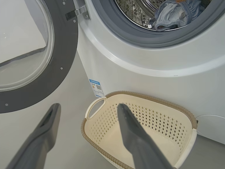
**Question:** Okay, the washing machine seen at (189, 61) versus pixel (159, 134): which one's closer to the camera?
**Answer:** The washing machine seen at (189, 61)

**Question:** Compute the depth of the clothes seen at (173, 13) in camera coordinates.
**Answer:** 41.1 cm

**Question:** How much distance separates the camera from pixel (191, 110)?
**Answer:** 42.6 cm

**Question:** Can you tell how far pixel (16, 49) is from the camera?
**Answer:** 32.9 cm

**Question:** Less than 62 cm from the camera: is that where the round service cover seen at (220, 128) is?
**Answer:** Yes

**Question:** Checking: how far is pixel (99, 33) from my camera right now?
**Answer:** 44.9 cm

**Question:** Let me check the distance from the round service cover seen at (220, 128) to the clothes seen at (173, 13).
**Answer:** 31.9 cm

